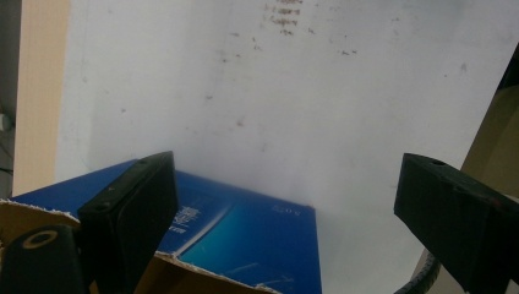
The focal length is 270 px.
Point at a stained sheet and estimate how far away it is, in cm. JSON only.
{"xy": [276, 92], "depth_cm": 31.1}
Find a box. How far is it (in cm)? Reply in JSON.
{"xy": [245, 239], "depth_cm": 23.3}
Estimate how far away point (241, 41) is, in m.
0.306
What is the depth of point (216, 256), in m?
0.202
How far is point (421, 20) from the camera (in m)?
0.275
